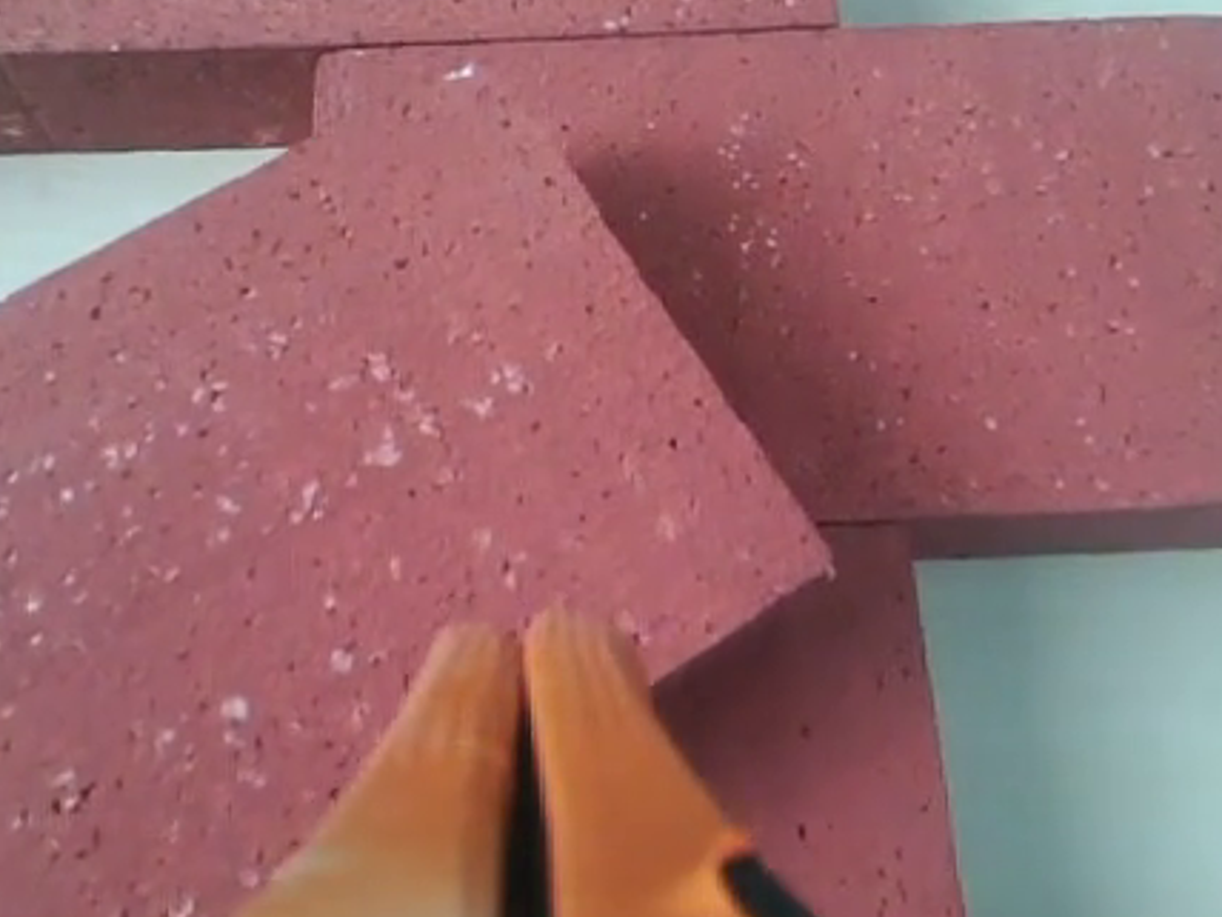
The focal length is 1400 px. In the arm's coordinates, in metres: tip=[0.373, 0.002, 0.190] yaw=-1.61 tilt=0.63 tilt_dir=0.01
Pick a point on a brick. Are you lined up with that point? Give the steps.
Brick: at (1026, 289)
Spot straight below the gripper: (539, 735)
Offset right in the image ≈ 0.106 m
Offset up in the image ≈ 0.098 m
Image right, in the arm's axes = (cos(yaw), sin(yaw)) = (cos(-1.61), sin(-1.61)) = (-0.039, -0.999)
Image up, in the arm's axes = (-sin(yaw), cos(yaw)) = (0.999, -0.039)
Move = offset right × image right + offset up × image up = 0.106 × (-0.039, -0.999) + 0.098 × (0.999, -0.039) = (0.094, -0.110) m
Target = tip + move = (0.373, 0.002) + (0.094, -0.110) = (0.467, -0.108) m
Length of the move = √(0.094² + (-0.110)²) = 0.145 m
Lined up (within 0.02 m)? 0.145 ≥ 0.02, so no
